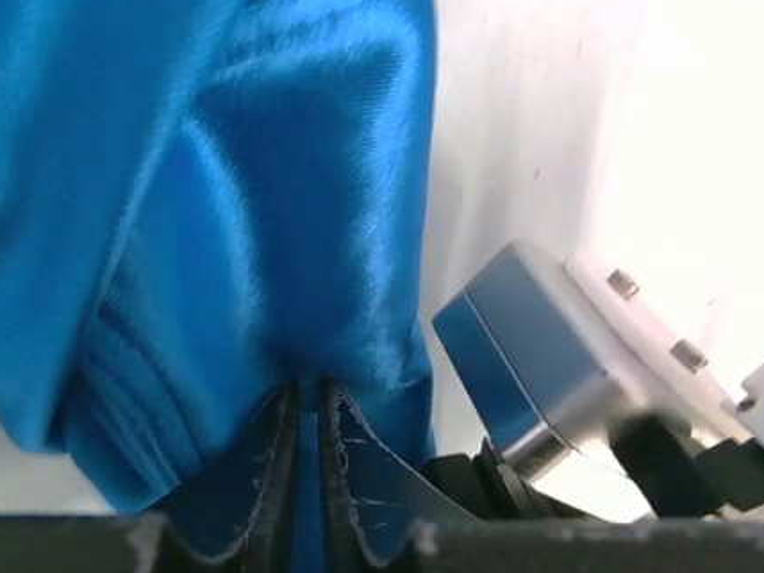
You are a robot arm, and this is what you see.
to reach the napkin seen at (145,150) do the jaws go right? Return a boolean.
False
